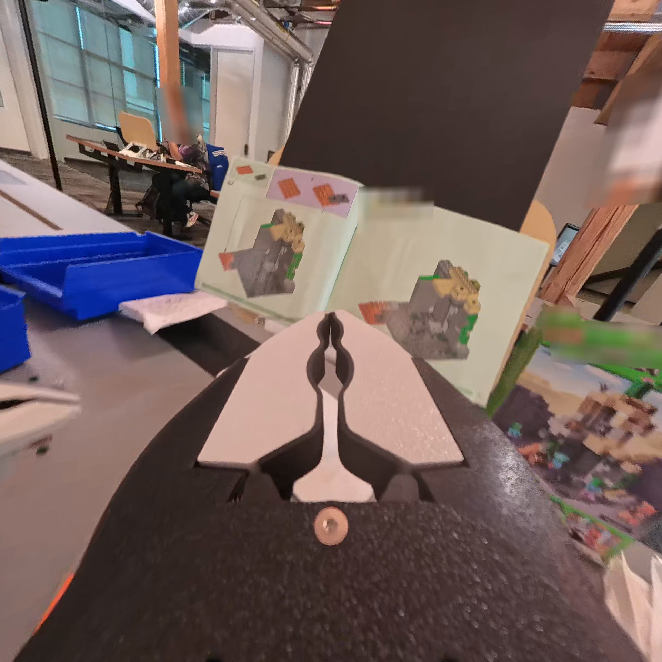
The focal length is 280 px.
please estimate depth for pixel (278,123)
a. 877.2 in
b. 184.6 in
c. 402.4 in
b.
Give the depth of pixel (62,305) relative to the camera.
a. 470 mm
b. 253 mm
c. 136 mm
a.
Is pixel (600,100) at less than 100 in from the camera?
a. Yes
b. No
b.
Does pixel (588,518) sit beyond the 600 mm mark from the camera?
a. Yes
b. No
b.
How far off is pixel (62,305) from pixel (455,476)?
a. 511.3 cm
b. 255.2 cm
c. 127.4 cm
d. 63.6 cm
d.
